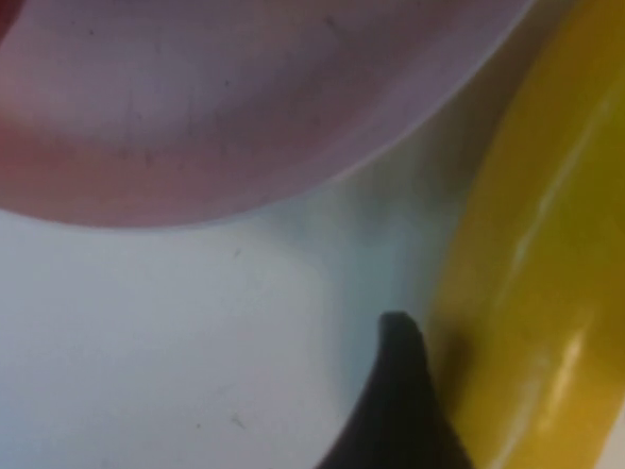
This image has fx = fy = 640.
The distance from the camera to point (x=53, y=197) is 5.4 inches.
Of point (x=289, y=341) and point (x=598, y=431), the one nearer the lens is point (x=598, y=431).
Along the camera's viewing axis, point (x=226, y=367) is 6.2 inches out.
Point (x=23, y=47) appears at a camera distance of 5.7 inches.
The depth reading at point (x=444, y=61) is 4.9 inches.
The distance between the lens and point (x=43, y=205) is 5.4 inches.
